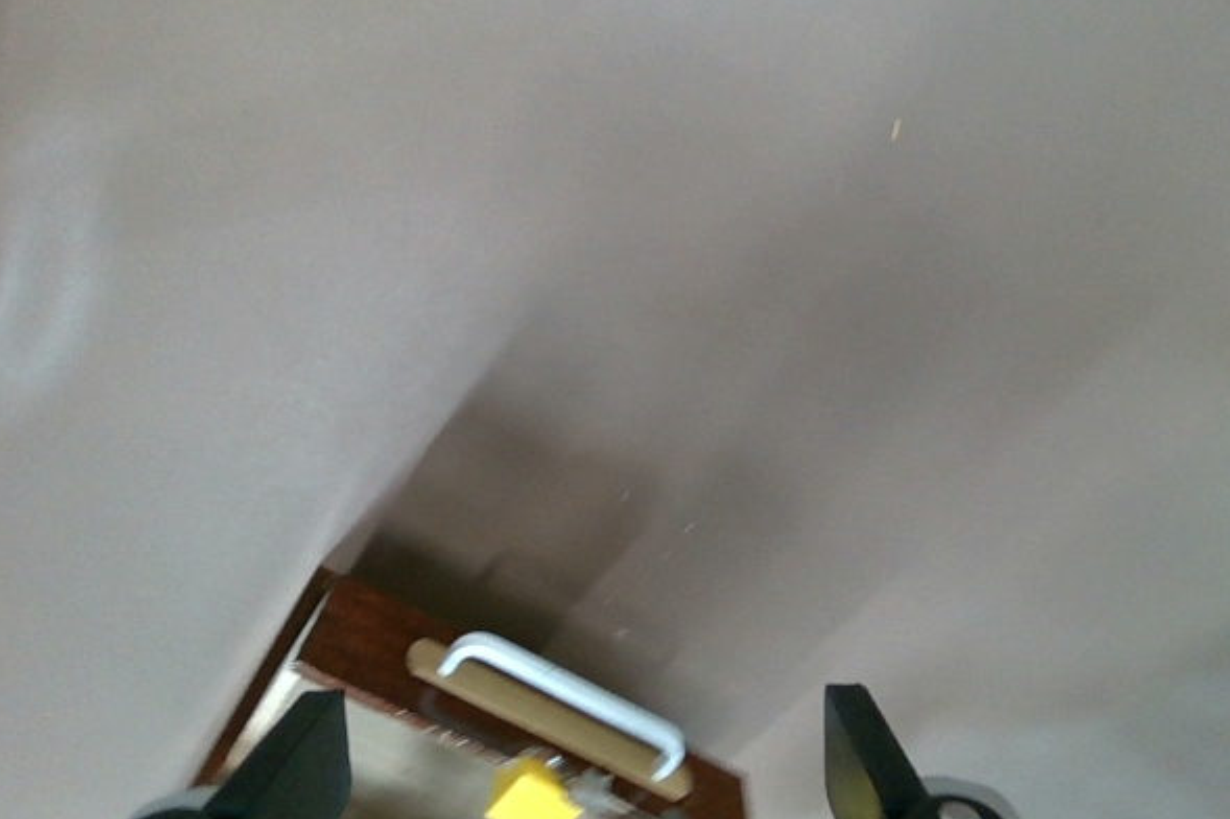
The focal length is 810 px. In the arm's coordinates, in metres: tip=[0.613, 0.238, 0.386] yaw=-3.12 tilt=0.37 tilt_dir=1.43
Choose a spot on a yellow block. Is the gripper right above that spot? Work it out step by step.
Yellow block: pixel (531, 803)
Going straight down, the gripper lands at: (653, 211)
Error right in the picture ≈ -0.071 m
Error up in the picture ≈ -0.333 m
Picture right, in the arm's axes = (cos(yaw), sin(yaw)) = (cos(-3.12), sin(-3.12)) = (-1.000, -0.022)
Picture up, in the arm's axes = (-sin(yaw), cos(yaw)) = (0.022, -1.000)
Move = error right · picture right + error up · picture up = -0.071 · (-1.000, -0.022) + (-0.333) · (0.022, -1.000) = (0.064, 0.335) m
Goal = tip + move = (0.613, 0.238) + (0.064, 0.335) = (0.677, 0.573) m
Length of the move = √(0.064² + 0.335²) = 0.341 m
Lined up (within 0.02 m)? 0.341 ≥ 0.02, so no
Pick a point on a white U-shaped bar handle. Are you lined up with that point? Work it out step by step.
White U-shaped bar handle: pixel (479, 646)
Going straight down, the gripper lands at: (653, 211)
Error right in the picture ≈ -0.099 m
Error up in the picture ≈ -0.223 m
Picture right, in the arm's axes = (cos(yaw), sin(yaw)) = (cos(-3.12), sin(-3.12)) = (-1.000, -0.022)
Picture up, in the arm's axes = (-sin(yaw), cos(yaw)) = (0.022, -1.000)
Move = error right · picture right + error up · picture up = -0.099 · (-1.000, -0.022) + (-0.223) · (0.022, -1.000) = (0.094, 0.225) m
Goal = tip + move = (0.613, 0.238) + (0.094, 0.225) = (0.707, 0.463) m
Length of the move = √(0.094² + 0.225²) = 0.244 m
Lined up (within 0.02 m)? 0.244 ≥ 0.02, so no
